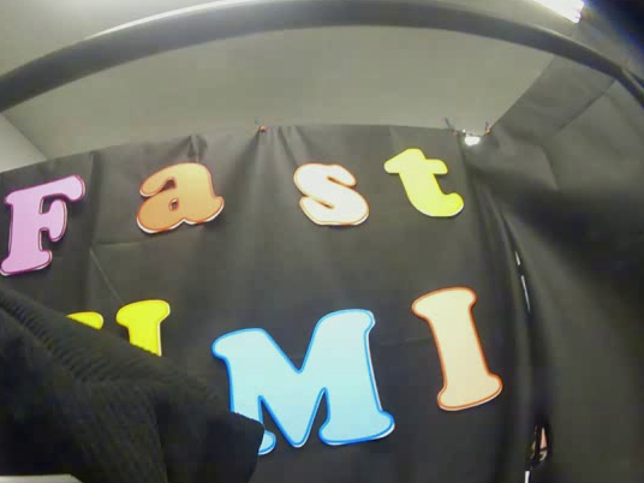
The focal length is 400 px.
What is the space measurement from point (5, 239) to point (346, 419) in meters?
1.045

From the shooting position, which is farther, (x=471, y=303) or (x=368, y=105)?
(x=368, y=105)

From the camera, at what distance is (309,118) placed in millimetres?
2730

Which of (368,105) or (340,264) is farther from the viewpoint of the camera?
(368,105)

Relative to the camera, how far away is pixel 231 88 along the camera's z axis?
2353 mm

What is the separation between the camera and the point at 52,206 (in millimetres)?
904

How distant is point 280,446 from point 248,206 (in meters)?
0.650

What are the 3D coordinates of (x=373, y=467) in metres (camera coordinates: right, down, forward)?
(0.144, 0.487, 0.653)

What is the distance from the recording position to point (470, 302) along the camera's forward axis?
880 mm

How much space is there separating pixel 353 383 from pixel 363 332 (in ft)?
0.413

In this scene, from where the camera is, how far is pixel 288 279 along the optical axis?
33.94 inches

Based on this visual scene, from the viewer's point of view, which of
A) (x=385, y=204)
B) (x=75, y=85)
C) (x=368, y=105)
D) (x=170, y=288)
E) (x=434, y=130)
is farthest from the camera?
(x=368, y=105)

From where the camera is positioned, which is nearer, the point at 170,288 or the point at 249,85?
the point at 170,288

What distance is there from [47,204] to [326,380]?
37.06 inches

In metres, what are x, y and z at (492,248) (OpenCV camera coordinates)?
(0.468, -0.009, 0.981)

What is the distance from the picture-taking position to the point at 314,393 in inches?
28.58

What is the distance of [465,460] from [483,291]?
436 millimetres

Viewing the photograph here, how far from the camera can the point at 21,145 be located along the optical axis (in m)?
2.090

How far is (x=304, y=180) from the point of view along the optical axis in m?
1.043

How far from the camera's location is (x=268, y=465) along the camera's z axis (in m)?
0.630

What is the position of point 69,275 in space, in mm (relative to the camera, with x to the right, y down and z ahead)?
(-620, 76, 802)

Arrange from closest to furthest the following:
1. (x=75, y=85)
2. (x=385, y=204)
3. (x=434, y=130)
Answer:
(x=385, y=204) < (x=434, y=130) < (x=75, y=85)

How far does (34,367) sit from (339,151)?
1101 mm
